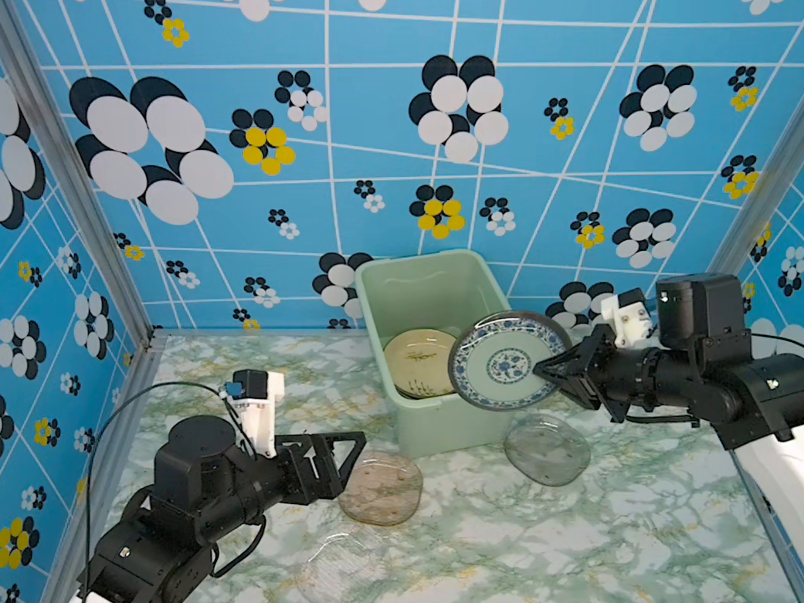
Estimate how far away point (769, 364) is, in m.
0.471
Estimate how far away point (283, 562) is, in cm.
90.9
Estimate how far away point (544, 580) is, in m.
0.891
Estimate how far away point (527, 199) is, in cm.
102.9
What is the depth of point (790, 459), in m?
0.432
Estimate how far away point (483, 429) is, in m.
1.024
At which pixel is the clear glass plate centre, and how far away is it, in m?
(345, 574), 0.898 m
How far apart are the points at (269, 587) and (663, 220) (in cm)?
95.1
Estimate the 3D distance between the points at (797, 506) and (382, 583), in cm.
58.9
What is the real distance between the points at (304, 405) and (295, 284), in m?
0.262
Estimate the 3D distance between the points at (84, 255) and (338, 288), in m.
0.481
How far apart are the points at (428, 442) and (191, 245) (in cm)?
59.0
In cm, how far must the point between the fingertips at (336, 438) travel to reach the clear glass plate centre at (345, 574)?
32.8
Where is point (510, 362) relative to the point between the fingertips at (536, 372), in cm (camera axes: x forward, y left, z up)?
1.8, 2.8, 1.3
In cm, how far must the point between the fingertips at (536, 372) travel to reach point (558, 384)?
5.9
